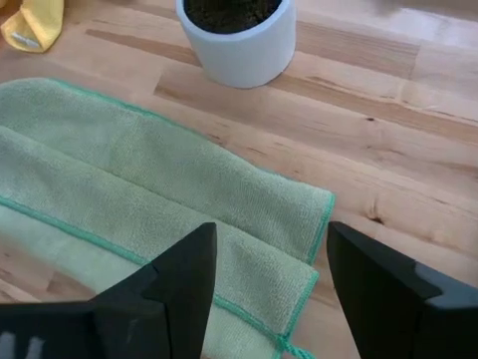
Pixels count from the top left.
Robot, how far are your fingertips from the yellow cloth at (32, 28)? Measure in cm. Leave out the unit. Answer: 39.2
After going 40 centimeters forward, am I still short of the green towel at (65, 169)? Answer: no
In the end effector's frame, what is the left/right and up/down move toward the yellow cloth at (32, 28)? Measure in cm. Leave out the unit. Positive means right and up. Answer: [-24.6, 8.9]
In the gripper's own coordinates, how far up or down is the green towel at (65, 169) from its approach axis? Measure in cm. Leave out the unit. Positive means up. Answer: -4.9
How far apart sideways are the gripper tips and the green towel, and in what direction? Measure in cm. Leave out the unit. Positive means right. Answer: -19.6
